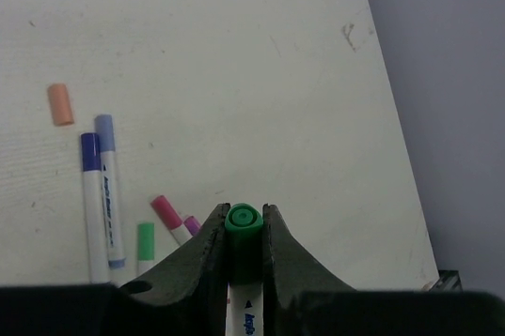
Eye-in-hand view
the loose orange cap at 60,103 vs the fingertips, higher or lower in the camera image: higher
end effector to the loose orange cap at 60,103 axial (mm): 131
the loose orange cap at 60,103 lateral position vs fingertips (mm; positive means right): -151
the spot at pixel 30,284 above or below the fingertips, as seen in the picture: below
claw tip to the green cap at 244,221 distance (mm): 25
